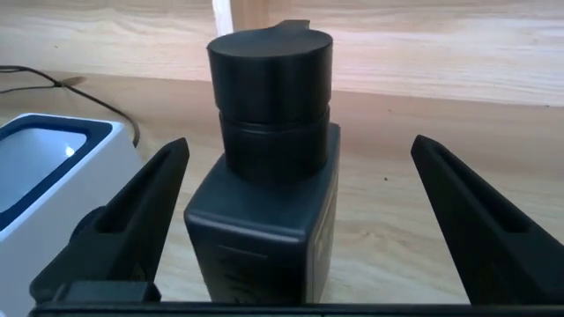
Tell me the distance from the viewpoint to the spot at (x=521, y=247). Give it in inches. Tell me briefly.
I'd say 2.8 in.
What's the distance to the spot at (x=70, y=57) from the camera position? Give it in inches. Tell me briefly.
That's 19.1 in.
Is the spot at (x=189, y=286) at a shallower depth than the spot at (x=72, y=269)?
No.
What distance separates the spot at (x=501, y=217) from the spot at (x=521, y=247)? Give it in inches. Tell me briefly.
Roughly 0.5 in in a straight line.
